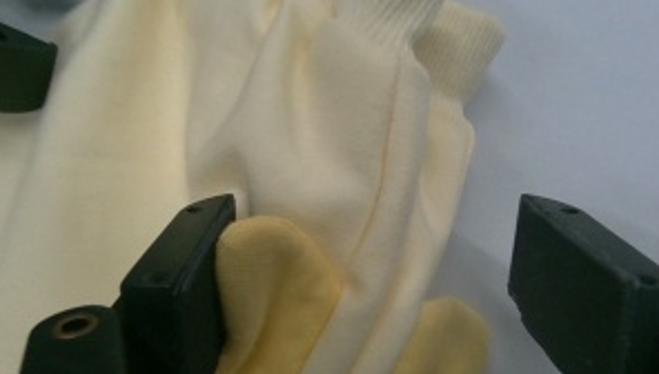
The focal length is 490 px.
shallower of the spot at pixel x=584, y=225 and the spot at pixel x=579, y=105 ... spot at pixel x=584, y=225
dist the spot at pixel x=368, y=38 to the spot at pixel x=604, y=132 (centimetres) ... 7.9
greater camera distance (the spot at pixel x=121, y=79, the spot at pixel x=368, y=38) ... spot at pixel x=121, y=79
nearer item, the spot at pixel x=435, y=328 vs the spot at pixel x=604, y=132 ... spot at pixel x=435, y=328
